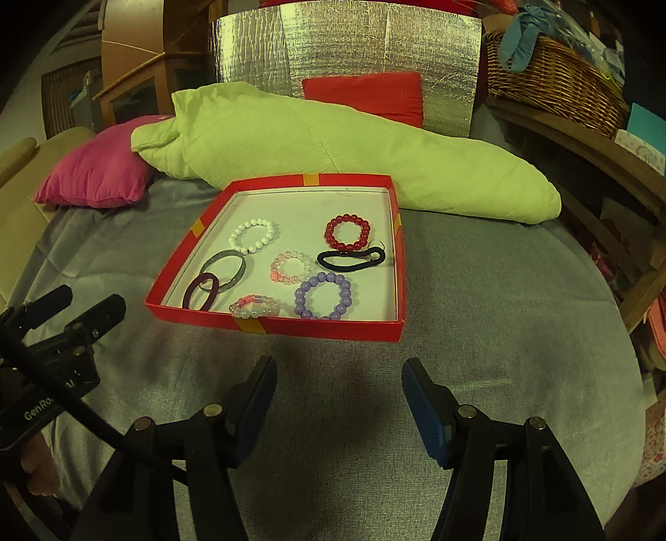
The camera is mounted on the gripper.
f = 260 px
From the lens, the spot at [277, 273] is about 26.3 cm away.
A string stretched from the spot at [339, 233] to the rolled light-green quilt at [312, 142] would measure 17.1 cm.
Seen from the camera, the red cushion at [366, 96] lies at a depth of 65.8 cm.
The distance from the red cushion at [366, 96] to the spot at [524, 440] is 92.3 cm.
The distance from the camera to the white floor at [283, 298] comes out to 24.4 cm.
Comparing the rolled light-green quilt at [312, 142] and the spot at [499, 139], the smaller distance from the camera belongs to the rolled light-green quilt at [312, 142].
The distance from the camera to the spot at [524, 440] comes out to 5.6 cm.
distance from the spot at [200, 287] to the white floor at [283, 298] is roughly 10.5 cm
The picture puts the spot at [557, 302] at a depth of 24.5 cm.
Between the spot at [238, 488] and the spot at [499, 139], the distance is 120.3 cm.
